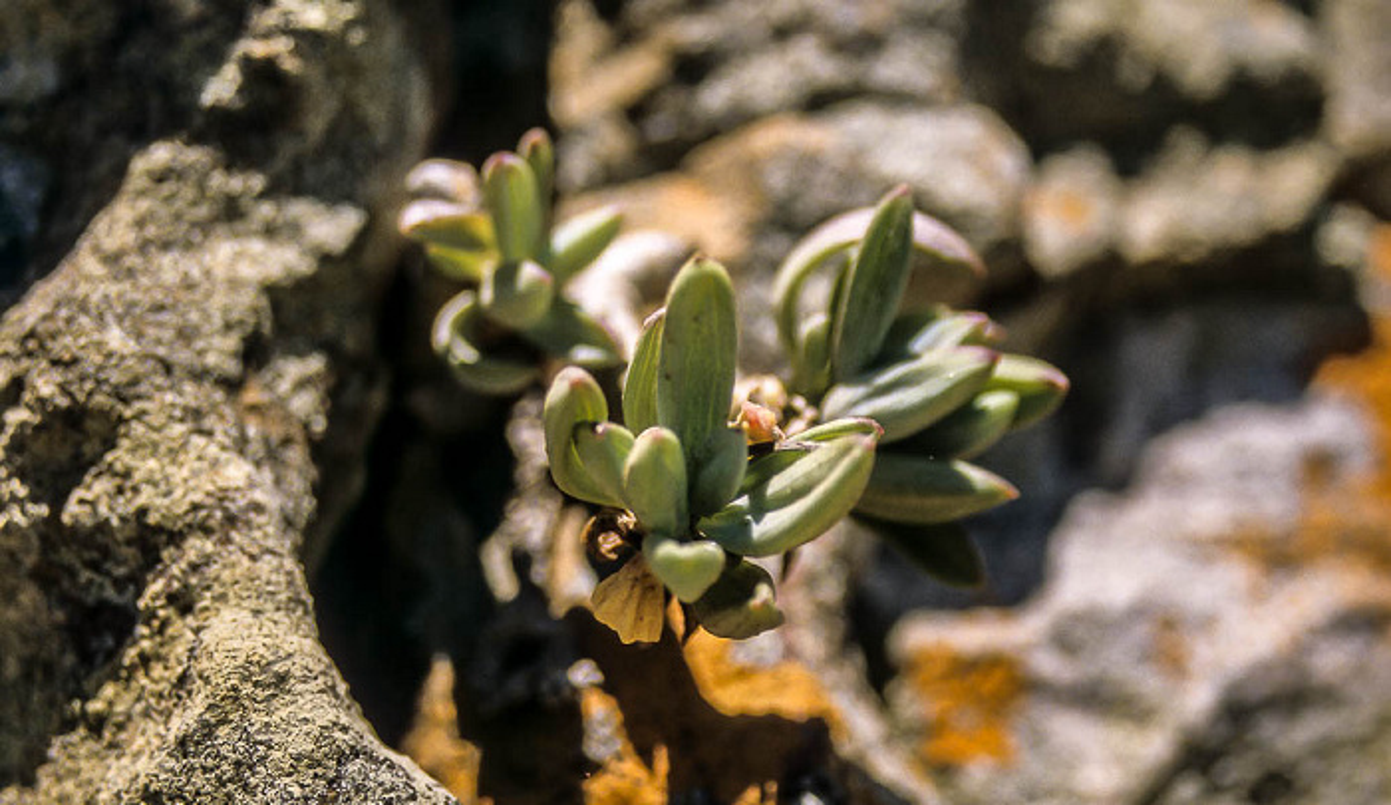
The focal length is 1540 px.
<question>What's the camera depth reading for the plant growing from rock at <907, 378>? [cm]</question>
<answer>About 19.3 cm</answer>
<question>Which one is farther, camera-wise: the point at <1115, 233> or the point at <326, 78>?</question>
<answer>The point at <1115, 233></answer>
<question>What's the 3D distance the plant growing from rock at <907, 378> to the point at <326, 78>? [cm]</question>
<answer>About 9.0 cm</answer>
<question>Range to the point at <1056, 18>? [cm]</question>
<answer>About 28.5 cm</answer>
